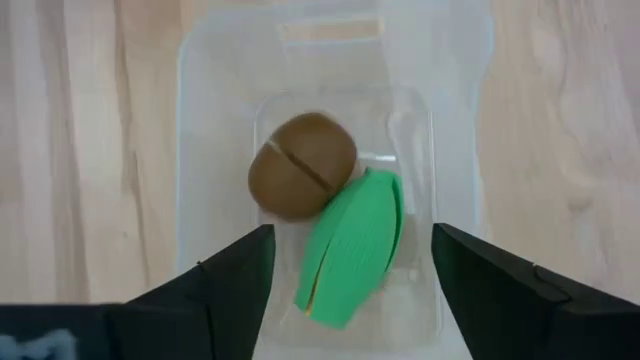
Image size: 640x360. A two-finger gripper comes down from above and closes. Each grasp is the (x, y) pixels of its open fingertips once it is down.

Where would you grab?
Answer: [[282, 237], [399, 165]]

